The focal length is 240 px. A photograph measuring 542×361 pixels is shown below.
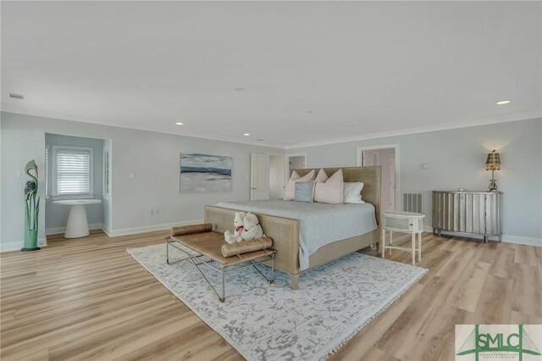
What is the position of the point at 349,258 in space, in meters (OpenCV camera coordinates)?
(1.12, 1.11, 3.48)

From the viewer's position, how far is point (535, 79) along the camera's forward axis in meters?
2.66

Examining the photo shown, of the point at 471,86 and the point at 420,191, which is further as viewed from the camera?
the point at 420,191

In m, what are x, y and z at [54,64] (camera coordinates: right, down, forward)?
(-2.10, -1.12, 2.35)

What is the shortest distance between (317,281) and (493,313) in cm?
149

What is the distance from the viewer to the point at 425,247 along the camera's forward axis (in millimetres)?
4016

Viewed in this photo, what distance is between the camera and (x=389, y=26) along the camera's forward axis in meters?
1.77

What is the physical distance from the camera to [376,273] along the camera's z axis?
2.91 m

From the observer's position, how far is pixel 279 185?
27.8 feet

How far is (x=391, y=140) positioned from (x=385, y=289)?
13.4ft

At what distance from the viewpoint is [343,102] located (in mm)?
3516

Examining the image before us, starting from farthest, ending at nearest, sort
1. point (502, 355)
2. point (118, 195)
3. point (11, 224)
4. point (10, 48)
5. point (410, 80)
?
point (118, 195)
point (11, 224)
point (410, 80)
point (10, 48)
point (502, 355)

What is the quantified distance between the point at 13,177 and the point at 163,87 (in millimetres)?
3096

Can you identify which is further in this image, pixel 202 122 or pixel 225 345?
pixel 202 122

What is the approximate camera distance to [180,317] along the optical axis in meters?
1.99

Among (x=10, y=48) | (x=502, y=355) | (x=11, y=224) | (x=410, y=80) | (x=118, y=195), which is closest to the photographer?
(x=502, y=355)

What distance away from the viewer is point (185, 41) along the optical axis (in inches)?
77.5

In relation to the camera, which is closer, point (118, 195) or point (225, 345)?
point (225, 345)

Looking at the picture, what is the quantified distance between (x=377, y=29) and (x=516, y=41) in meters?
1.20

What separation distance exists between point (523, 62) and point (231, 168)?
562cm

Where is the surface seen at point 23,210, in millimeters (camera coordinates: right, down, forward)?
(-4001, 486, 3916)

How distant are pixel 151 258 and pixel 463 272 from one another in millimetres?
4020

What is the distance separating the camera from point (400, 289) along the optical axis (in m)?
2.46
